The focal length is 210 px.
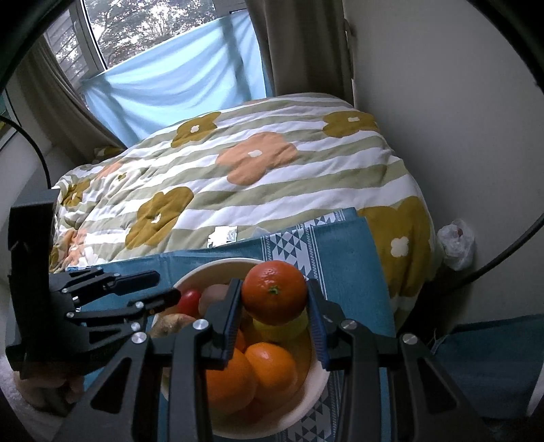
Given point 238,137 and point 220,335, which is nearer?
point 220,335

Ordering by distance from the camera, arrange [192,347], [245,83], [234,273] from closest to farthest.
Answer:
[192,347] < [234,273] < [245,83]

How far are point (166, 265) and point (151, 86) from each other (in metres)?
1.401

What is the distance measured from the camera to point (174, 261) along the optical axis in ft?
0.944

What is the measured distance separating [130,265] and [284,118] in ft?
2.609

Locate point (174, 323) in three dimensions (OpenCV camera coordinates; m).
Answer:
(-0.094, 0.089, 0.171)

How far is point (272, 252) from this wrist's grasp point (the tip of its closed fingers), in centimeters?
14.0

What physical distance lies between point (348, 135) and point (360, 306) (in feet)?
2.115

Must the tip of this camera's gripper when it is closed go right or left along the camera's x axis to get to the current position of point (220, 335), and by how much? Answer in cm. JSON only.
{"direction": "left", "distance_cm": 2.1}

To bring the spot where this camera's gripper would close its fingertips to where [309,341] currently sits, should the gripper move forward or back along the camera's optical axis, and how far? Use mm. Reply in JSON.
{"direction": "forward", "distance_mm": 61}

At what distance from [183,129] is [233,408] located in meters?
1.157

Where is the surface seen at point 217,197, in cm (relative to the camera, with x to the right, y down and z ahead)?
(-17.2, -10.8, 62.5)

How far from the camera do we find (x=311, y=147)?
26.43 inches

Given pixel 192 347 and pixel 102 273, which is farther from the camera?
pixel 102 273

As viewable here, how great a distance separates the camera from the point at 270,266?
0.109 meters

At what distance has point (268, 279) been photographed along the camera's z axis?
0.101 meters

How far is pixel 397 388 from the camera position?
4.8cm

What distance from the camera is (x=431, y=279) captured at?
0.523 meters

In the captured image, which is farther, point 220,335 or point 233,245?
point 233,245

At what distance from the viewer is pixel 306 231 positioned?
0.880 ft

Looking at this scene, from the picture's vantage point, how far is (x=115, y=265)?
0.311 m

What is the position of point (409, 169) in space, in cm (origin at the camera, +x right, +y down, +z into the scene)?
(60.0, -27.2, 73.8)

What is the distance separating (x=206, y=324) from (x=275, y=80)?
1.315 metres

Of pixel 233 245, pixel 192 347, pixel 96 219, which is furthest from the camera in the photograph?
pixel 96 219

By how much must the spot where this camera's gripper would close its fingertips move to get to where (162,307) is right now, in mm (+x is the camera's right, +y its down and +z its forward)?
(-95, 27, 22)

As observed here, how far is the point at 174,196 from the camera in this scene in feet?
2.142

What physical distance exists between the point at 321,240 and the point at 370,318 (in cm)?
11.3
